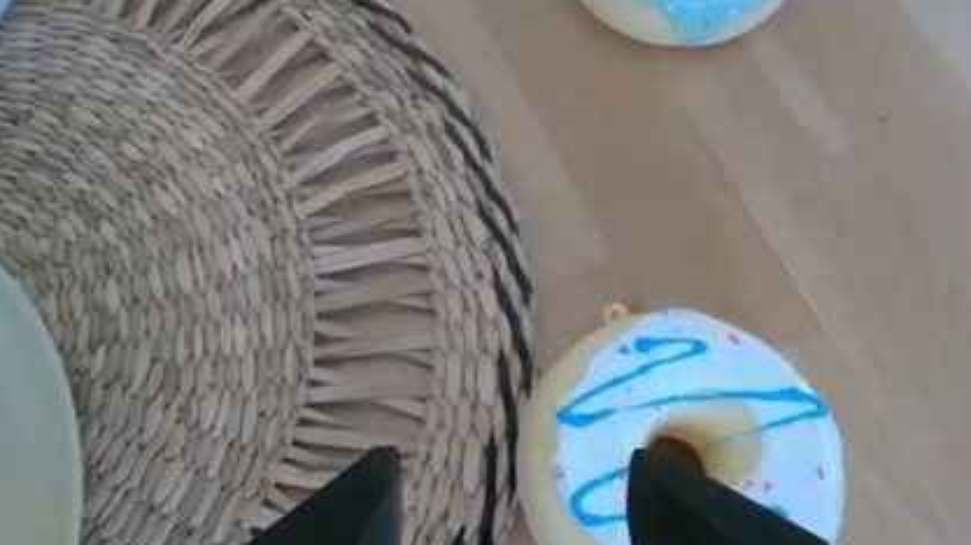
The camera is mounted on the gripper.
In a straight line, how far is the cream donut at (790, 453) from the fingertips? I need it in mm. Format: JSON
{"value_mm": 108}

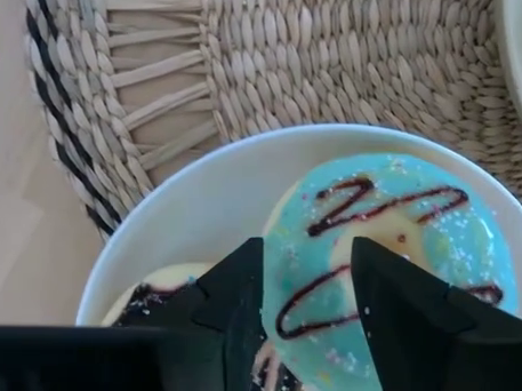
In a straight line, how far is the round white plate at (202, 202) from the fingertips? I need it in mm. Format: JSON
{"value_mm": 46}

